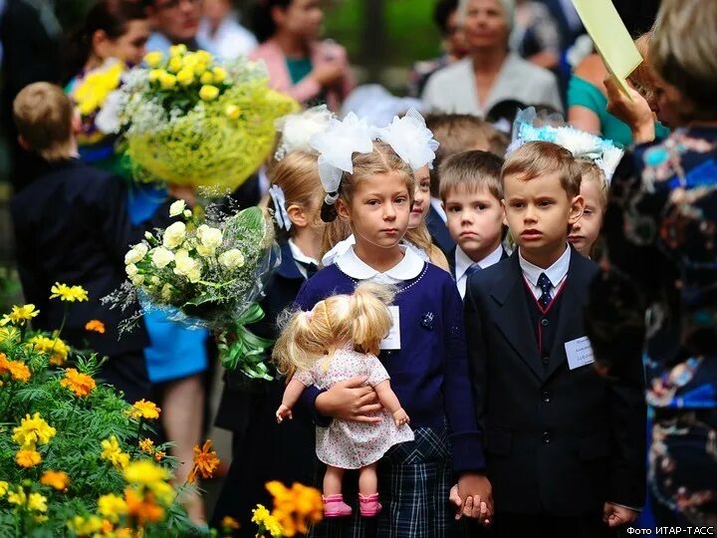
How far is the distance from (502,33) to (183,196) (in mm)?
3936

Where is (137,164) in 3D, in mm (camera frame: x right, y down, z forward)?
(-1050, -496, 13078)

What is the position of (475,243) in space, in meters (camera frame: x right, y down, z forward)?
(0.45, -0.10, 10.52)

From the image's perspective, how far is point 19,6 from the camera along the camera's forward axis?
19.8 metres

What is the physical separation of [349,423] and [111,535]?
231cm

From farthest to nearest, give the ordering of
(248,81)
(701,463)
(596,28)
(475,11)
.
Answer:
1. (475,11)
2. (248,81)
3. (596,28)
4. (701,463)

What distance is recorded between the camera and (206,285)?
926 centimetres

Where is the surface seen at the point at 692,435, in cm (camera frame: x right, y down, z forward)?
(84, 42, 688)

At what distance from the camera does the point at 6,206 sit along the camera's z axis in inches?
1101

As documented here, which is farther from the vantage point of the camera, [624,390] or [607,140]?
[607,140]

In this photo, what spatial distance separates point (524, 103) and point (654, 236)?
9151 mm

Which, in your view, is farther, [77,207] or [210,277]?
[77,207]

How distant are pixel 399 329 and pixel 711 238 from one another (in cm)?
248

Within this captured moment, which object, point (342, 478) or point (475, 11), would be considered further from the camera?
point (475, 11)

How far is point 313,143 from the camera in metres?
9.39

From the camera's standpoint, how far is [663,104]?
7352 mm

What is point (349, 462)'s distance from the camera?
8859 millimetres

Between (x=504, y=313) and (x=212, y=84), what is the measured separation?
368 centimetres

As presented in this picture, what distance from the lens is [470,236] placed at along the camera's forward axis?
412 inches

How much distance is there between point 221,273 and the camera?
9336mm

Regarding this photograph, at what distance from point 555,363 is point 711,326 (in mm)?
2210

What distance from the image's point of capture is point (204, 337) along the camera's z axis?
1481 cm

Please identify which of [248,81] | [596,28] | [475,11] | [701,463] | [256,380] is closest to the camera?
[701,463]
